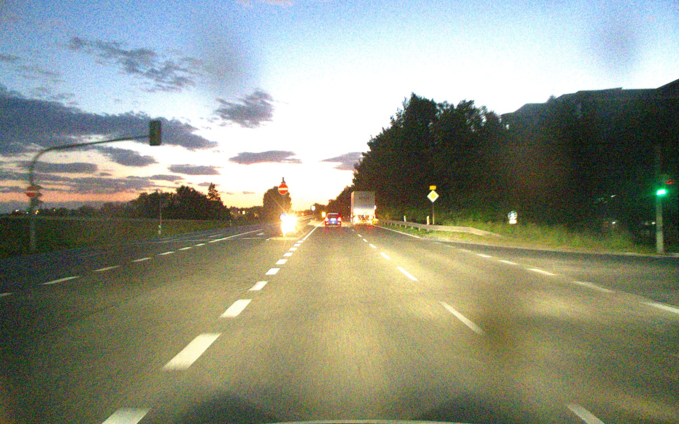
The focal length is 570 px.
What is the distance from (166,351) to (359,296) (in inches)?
203

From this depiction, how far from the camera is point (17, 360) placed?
20.8ft

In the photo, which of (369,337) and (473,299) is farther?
(473,299)

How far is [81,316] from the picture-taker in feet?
30.1

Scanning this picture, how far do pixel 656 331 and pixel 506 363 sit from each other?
3.06 metres

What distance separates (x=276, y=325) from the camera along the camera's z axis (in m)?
8.36

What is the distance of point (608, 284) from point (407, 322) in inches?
270

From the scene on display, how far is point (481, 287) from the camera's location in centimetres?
1277

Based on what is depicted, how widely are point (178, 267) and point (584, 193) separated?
125ft

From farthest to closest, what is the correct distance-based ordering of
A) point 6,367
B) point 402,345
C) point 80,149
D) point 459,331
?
point 80,149, point 459,331, point 402,345, point 6,367

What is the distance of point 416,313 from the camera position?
940 centimetres

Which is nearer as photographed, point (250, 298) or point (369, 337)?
point (369, 337)

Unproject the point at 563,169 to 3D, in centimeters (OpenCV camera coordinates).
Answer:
(1792, -305, 4692)

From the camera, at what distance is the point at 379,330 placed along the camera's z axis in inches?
315

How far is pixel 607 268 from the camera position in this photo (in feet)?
57.3

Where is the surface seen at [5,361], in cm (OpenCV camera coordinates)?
(-372, 159, 624)

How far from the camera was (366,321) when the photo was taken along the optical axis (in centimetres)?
867

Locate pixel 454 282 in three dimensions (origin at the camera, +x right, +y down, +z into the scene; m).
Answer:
(2.62, 1.69, 13.69)

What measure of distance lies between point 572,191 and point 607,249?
2250 centimetres

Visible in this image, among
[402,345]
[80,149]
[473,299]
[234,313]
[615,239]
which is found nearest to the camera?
[402,345]

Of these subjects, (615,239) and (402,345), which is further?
(615,239)

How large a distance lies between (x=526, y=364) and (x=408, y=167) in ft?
163

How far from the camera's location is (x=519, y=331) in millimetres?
7917
